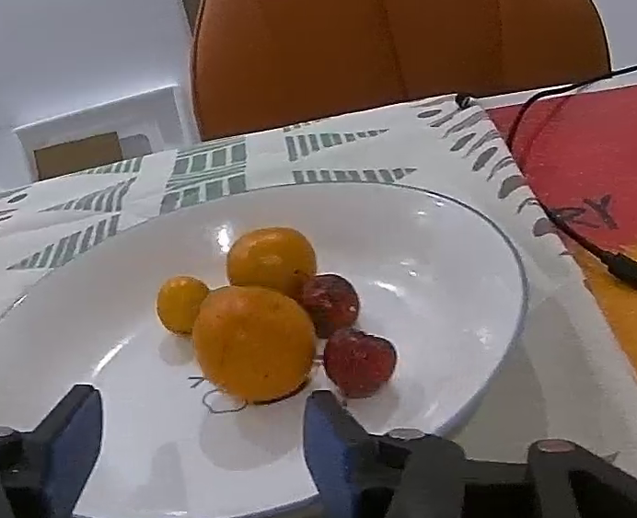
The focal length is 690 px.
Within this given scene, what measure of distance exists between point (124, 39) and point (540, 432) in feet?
5.425

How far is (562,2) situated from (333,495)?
74.0 cm

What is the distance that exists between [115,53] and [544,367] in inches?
64.74

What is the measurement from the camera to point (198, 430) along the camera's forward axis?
0.239 meters

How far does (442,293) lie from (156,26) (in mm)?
1562

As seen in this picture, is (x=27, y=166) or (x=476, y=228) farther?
(x=27, y=166)

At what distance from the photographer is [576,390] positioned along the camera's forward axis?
0.213 metres

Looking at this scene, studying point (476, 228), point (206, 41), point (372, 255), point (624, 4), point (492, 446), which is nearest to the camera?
point (492, 446)

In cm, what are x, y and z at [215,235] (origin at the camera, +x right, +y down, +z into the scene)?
(-4.8, -1.1, 32.3)

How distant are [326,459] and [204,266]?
0.722 ft

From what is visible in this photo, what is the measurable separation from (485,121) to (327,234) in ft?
0.550

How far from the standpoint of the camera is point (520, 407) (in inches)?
8.69

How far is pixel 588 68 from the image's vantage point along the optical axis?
715 mm

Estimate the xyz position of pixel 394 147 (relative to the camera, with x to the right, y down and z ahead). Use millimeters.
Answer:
(51, -72, 447)

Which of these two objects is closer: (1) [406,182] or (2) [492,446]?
(2) [492,446]

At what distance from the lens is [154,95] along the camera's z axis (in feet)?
5.533

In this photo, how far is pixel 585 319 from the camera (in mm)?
233

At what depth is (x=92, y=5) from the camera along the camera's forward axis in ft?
5.229

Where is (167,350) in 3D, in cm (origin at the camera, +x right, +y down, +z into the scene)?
(-6.4, 3.9, 28.7)

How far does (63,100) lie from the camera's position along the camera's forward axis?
169.9 cm

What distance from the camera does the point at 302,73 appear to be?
73.9cm

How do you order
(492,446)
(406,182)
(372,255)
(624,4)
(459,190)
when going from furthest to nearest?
(624,4), (406,182), (459,190), (372,255), (492,446)

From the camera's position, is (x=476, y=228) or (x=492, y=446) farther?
(x=476, y=228)
